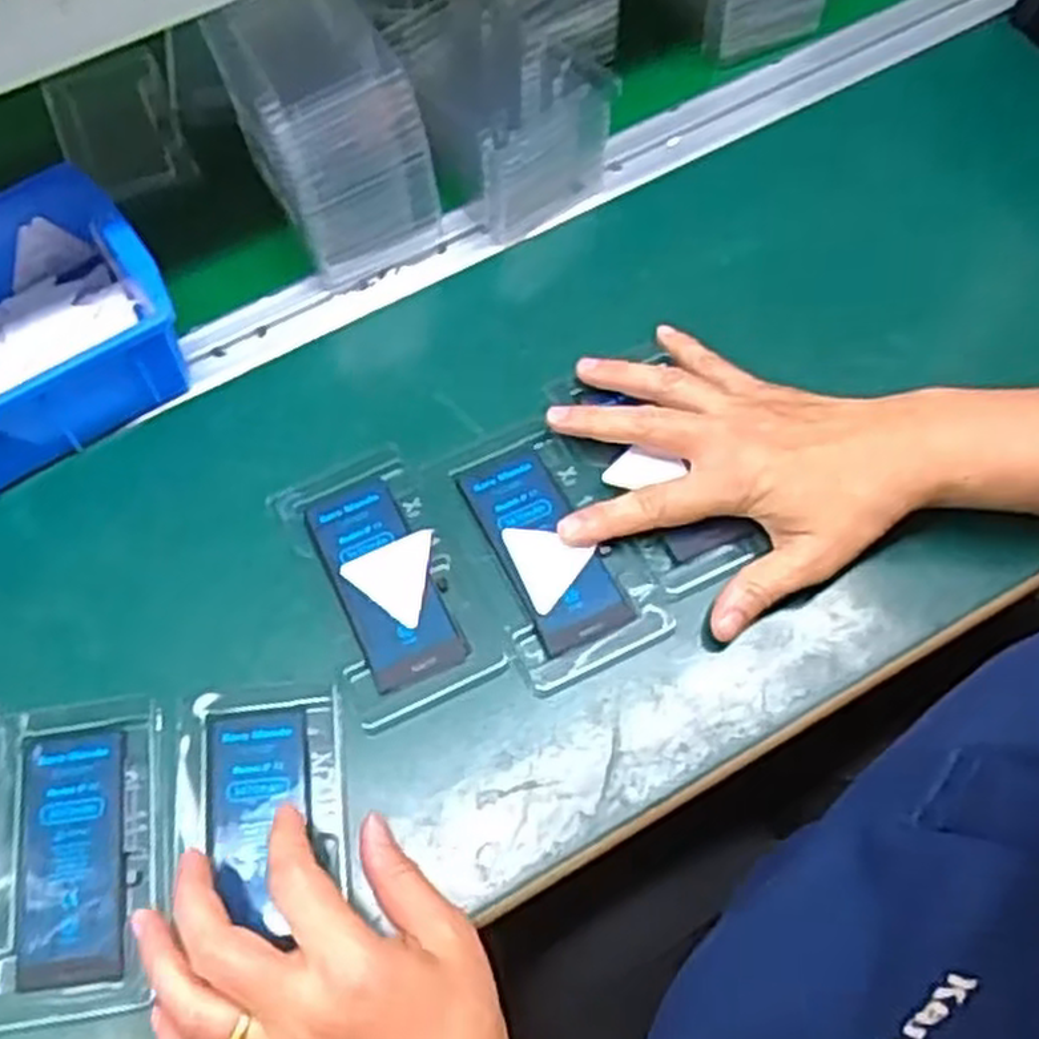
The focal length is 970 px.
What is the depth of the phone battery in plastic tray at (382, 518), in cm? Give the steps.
Edge pixels: (336, 471), (443, 704)
True size: about 12.2 cm
Apparent size = sqrt((443 - 336)^2 + (704 - 471)^2) = 256 px
Distance = focal length * true size / apparent size = 970 * 12.2 / 256 = 46.2 cm
